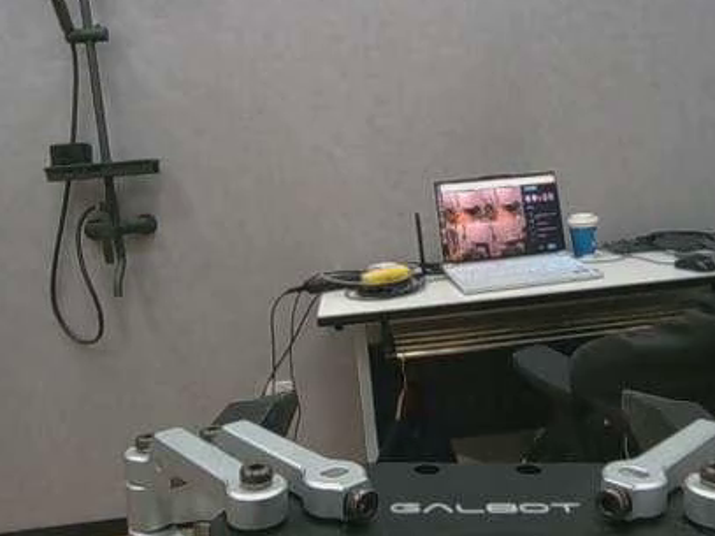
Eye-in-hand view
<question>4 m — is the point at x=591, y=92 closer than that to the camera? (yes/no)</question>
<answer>yes</answer>
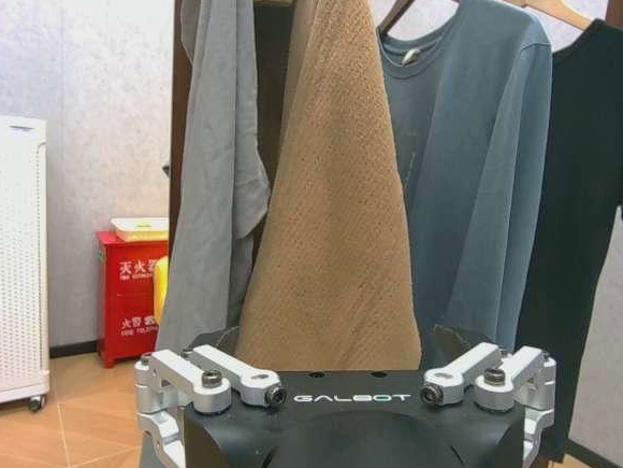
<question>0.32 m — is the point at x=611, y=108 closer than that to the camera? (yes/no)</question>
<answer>no</answer>
